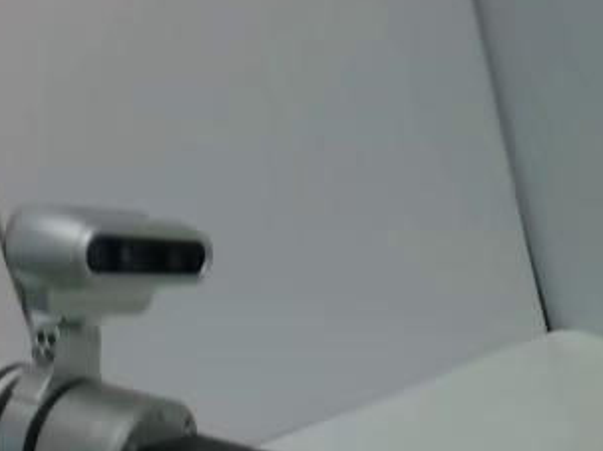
The distance between the camera and the point at 152,340 comes out to 36 inches.
From the lens, the point at 586,352 is about 36 inches away.
In camera coordinates, the point at 186,10 has a depth of 35 inches.
The z-distance from the camera to the point at 54,4 is 34 inches.
The scene depth at the point at 566,22 is 34 inches.
